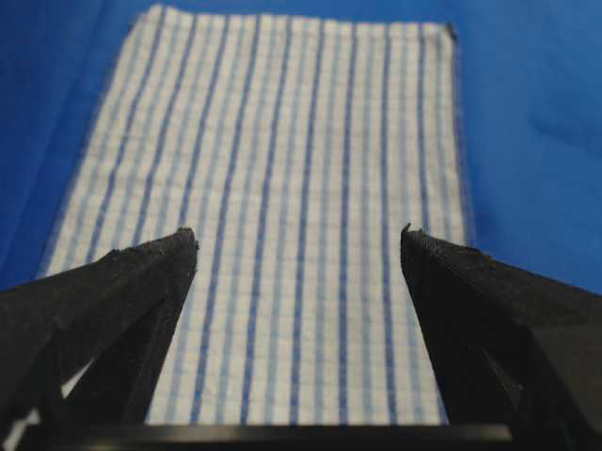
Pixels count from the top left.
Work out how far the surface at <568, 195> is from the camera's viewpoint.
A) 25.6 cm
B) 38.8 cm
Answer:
B
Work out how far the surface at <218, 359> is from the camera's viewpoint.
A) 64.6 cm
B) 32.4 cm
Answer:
B
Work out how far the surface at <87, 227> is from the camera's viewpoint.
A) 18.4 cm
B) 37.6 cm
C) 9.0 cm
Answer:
B
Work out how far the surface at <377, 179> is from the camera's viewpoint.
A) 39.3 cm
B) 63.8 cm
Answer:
A
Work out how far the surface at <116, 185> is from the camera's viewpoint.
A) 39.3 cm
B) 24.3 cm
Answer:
A
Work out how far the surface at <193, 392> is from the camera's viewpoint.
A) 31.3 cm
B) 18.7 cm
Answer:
A
